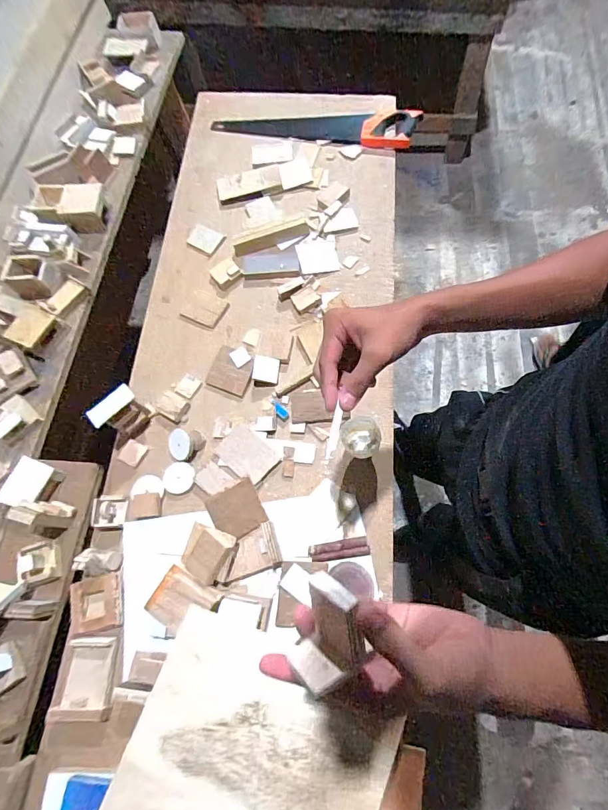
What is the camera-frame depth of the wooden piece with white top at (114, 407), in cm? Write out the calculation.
Edges: (93, 427), (134, 394)
True size across the view ≈ 9.5 cm
Size in the image = √((134 - 93)² + (427 - 394)²) = 53 px
Focal length ≈ 390 px
Distance = focal length · true size / size in the image = 390 · 9.5 / 53 = 69.9 cm
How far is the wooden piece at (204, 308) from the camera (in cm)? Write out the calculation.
Edges: (186, 299), (222, 317)
True size across the view ≈ 8.5 cm
Size in the image = √((222 - 186)² + (317 - 299)²) = 40 px
Distance = focal length · true size / size in the image = 390 · 8.5 / 40 = 82.9 cm
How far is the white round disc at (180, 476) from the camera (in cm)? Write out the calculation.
Edges: (162, 478), (194, 478)
True size across the view ≈ 5.9 cm
Size in the image = 194 - 162 = 32 px
Distance = focal length · true size / size in the image = 390 · 5.9 / 32 = 71.9 cm
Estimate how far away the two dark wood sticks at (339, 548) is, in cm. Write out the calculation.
Edges: (308, 555), (368, 545)
True size across the view ≈ 10.3 cm
Size in the image = √((368 - 308)² + (555 - 545)²) = 61 px
Distance = focal length · true size / size in the image = 390 · 10.3 / 61 = 65.9 cm
